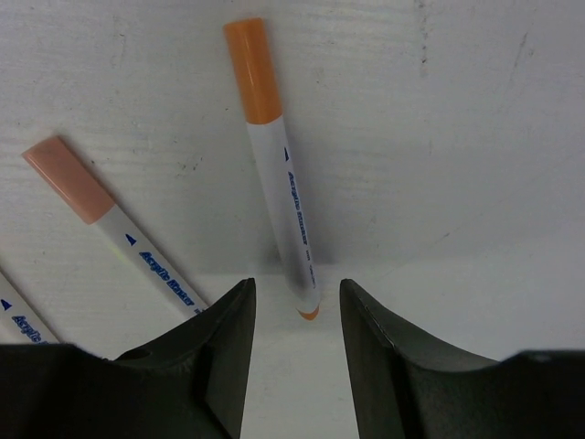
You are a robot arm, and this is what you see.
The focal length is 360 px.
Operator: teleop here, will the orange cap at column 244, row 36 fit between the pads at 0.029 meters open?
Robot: Yes
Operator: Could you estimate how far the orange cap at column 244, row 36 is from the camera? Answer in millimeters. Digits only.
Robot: 108
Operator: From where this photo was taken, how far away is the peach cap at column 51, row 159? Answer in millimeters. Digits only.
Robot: 121
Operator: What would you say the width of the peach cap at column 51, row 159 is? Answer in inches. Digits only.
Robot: 0.5
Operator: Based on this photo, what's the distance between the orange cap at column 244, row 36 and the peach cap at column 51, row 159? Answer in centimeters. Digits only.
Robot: 7.8
